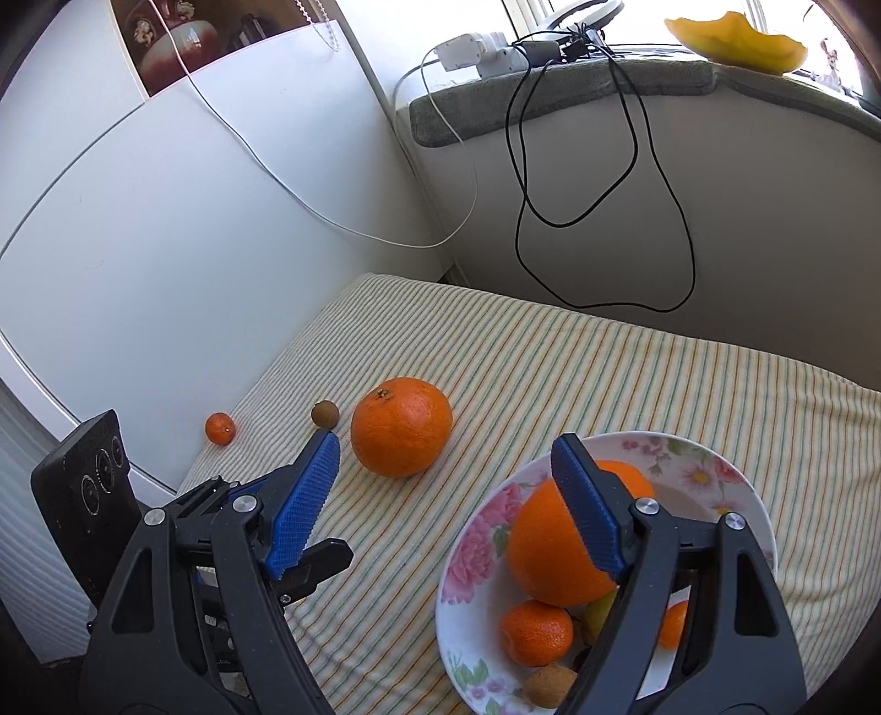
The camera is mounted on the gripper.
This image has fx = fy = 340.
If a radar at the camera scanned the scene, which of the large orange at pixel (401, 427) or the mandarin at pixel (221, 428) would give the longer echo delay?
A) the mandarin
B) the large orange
A)
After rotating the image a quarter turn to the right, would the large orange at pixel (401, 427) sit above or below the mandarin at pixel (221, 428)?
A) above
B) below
B)
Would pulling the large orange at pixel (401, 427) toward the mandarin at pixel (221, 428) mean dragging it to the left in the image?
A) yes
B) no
A)
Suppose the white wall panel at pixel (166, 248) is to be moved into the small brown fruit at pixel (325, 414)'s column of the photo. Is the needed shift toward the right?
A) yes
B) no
A)
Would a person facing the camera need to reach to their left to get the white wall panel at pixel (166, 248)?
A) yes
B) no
B)
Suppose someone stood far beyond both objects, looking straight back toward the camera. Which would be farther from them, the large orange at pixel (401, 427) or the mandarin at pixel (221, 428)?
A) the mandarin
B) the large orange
B)
